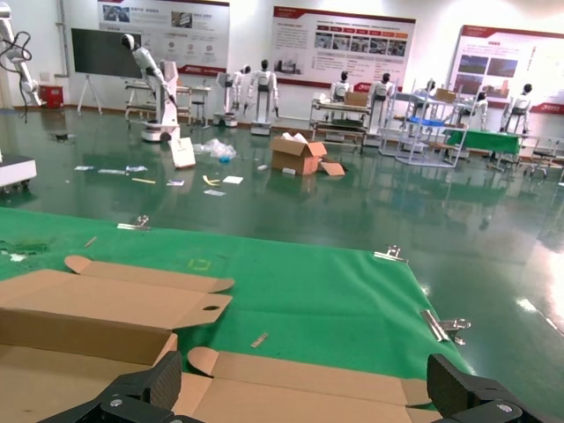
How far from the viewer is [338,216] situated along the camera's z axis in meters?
3.17

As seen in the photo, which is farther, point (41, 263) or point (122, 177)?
point (122, 177)

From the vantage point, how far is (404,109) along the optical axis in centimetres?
564.5

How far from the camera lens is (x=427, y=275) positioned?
2.24 meters

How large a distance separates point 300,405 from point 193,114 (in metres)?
6.40

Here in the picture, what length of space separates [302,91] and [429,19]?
2.28 m

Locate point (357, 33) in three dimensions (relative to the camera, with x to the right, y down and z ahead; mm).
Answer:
(1203, -2963, 5616)

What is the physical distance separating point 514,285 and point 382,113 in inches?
159.32

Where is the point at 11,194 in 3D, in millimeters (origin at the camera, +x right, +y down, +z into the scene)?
(-2304, -166, 2892)

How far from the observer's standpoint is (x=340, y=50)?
5726 mm

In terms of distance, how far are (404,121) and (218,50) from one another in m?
3.34

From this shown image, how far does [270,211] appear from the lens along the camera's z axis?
312.6 cm

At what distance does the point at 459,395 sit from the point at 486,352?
69.72 inches

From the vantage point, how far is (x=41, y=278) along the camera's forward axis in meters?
0.54

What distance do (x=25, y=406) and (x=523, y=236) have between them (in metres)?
3.62

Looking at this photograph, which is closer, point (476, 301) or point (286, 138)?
point (476, 301)

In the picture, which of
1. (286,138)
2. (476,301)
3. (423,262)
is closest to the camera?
(476,301)

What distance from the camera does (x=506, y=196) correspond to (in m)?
4.23

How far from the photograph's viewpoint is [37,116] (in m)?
5.93

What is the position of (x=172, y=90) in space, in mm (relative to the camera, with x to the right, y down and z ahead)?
(-1577, -1748, 4860)

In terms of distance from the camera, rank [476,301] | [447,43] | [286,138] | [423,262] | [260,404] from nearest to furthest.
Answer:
[260,404] < [476,301] < [423,262] < [286,138] < [447,43]

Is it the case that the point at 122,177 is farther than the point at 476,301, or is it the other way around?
the point at 122,177

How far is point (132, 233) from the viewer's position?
780 mm
